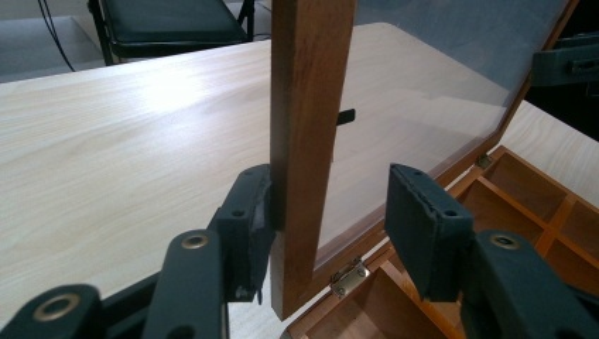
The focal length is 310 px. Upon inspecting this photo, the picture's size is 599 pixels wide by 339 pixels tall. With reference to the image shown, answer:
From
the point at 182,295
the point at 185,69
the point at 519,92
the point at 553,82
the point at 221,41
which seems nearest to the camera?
the point at 182,295

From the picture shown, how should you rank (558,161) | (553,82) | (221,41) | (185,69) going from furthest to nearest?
(221,41) → (558,161) → (185,69) → (553,82)

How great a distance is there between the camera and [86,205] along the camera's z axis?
21.5 cm

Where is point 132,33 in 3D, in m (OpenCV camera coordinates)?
(-0.456, -0.372, 0.827)

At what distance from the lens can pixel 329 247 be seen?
0.507 ft

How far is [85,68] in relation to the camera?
112.6 cm

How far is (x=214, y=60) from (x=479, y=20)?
0.30 meters

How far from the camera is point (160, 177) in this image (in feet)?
0.80

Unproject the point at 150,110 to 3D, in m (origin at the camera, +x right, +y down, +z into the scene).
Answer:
(-0.143, -0.057, 0.293)

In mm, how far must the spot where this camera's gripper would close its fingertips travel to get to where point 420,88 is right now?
70

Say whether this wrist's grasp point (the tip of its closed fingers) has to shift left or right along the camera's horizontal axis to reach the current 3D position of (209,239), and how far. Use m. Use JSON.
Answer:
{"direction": "left", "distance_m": 0.029}

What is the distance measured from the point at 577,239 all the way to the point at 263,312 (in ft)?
0.84

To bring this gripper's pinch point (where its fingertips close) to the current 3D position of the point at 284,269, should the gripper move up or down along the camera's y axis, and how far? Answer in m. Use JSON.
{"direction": "down", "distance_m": 0.026}

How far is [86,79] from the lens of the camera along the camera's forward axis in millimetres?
304

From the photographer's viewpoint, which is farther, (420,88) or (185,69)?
(185,69)

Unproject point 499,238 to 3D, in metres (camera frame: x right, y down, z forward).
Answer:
(0.044, 0.015, 0.067)

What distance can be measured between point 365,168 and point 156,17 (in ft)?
3.27

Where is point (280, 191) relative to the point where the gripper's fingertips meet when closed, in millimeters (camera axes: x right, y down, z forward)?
(-15, -1, -28)

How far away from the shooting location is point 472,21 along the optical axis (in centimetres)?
15.0

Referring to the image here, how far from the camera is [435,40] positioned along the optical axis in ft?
0.41

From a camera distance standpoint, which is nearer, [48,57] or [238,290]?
[238,290]

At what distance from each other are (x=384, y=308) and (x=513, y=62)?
0.19 m

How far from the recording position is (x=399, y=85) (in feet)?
0.39

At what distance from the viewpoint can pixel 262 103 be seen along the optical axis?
33.6 cm

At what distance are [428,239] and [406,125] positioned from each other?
90mm

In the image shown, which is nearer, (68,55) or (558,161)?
(558,161)
